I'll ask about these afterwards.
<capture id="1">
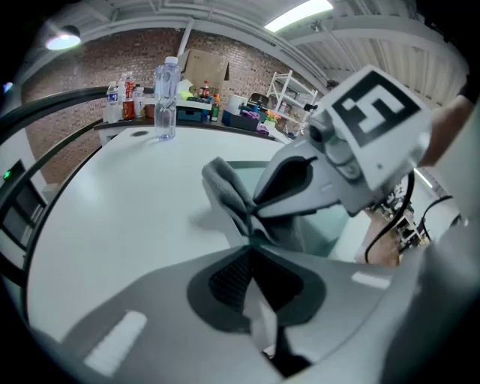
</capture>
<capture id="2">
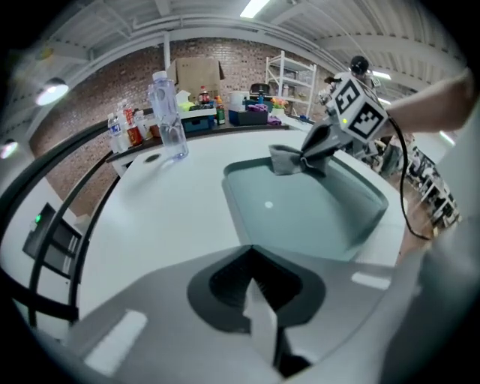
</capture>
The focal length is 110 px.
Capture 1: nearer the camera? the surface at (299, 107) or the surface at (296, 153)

The surface at (296, 153).

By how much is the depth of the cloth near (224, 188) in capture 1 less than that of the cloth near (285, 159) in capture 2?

9.9 cm.

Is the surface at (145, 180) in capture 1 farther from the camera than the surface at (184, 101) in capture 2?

Nope.

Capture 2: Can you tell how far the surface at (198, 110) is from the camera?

Approximately 47.8 cm.

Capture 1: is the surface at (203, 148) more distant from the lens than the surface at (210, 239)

Yep.

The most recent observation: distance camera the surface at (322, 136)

Approximately 21.9 cm.

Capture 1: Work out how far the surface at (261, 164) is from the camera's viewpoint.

Approximately 28.9 cm.

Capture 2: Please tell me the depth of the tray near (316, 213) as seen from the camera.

Approximately 15.9 cm.

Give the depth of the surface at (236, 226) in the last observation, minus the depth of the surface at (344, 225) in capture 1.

-5.6 cm.

